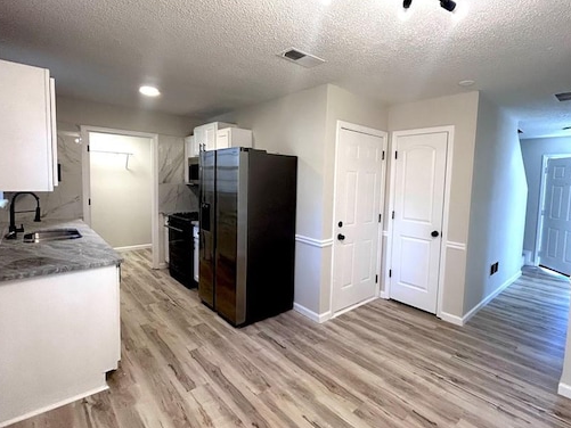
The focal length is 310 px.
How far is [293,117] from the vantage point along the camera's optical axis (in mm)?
3345

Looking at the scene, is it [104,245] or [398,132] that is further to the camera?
[398,132]

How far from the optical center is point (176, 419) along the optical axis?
1990mm

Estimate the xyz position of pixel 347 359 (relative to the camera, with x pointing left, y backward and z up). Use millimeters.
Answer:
(-527, -2561, -1202)

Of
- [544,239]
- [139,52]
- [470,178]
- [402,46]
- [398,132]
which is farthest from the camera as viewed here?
[544,239]

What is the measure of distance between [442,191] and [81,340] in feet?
11.0

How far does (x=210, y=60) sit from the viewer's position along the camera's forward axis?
251 cm

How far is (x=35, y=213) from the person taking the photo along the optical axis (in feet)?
13.2

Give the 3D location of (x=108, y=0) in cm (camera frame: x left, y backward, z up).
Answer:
(95, -172, 116)

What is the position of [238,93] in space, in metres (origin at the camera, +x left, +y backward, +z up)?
(0.50, -3.45, 1.35)

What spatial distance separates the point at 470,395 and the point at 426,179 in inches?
82.1

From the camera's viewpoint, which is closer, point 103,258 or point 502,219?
point 103,258

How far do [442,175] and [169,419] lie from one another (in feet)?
10.3

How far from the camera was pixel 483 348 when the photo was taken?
8.69 ft

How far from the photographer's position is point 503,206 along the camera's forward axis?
3.73 m

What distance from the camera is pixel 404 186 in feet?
11.6

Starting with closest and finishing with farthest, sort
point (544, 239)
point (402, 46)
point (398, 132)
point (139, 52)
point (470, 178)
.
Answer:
point (402, 46)
point (139, 52)
point (470, 178)
point (398, 132)
point (544, 239)

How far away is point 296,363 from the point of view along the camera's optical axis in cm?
252

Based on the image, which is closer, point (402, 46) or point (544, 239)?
point (402, 46)

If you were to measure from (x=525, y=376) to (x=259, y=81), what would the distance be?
11.2 feet

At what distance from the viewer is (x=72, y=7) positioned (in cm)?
181

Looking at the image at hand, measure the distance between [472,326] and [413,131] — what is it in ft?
7.20

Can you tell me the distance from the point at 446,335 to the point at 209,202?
2768 millimetres
